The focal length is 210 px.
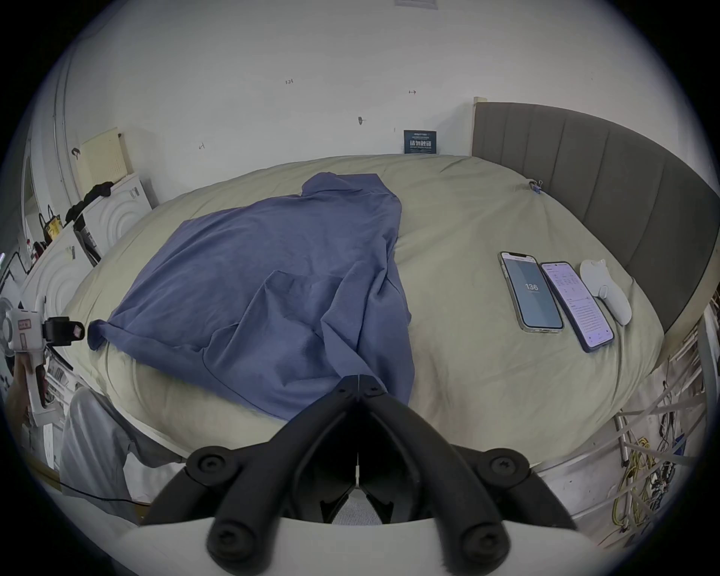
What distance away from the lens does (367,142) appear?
96.0 cm

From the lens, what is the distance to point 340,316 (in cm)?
20.4

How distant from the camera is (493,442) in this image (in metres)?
0.128

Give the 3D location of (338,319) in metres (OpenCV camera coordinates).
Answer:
(-0.021, 0.030, 0.202)

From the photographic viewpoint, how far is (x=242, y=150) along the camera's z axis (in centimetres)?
94.6

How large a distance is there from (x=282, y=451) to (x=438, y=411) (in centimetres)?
15.4

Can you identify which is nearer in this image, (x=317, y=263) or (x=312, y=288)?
(x=312, y=288)

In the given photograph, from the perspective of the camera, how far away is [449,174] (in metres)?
0.547

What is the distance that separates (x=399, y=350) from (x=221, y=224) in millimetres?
503

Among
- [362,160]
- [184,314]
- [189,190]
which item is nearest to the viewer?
[184,314]

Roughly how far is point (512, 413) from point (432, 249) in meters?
0.244

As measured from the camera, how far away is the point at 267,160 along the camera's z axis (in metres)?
1.007

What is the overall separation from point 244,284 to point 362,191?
0.312 m

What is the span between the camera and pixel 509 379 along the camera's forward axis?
166mm

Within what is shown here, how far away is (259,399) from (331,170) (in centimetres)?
73.5

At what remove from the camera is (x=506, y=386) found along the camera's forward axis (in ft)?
0.531

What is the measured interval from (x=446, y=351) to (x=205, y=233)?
55.8 cm

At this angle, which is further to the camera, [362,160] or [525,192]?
[362,160]

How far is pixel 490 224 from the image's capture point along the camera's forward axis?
1.128 feet

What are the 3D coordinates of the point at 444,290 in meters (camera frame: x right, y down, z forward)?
(0.106, 0.003, 0.253)

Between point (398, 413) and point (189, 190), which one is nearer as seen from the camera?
point (398, 413)

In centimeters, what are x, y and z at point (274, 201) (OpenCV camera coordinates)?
(-20.8, -21.0, 46.1)

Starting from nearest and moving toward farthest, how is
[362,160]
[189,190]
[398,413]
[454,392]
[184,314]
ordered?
[398,413], [454,392], [184,314], [362,160], [189,190]
